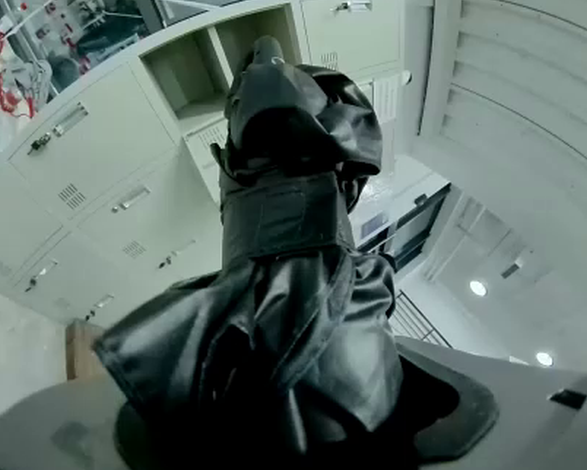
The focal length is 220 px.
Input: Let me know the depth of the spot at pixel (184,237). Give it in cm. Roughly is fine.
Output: 78 centimeters
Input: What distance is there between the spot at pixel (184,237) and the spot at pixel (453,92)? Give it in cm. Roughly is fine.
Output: 218 centimeters
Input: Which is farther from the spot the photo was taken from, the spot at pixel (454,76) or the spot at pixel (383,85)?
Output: the spot at pixel (454,76)
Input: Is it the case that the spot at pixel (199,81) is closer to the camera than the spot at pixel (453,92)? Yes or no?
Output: yes
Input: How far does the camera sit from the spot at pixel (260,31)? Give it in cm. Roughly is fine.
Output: 64 centimeters
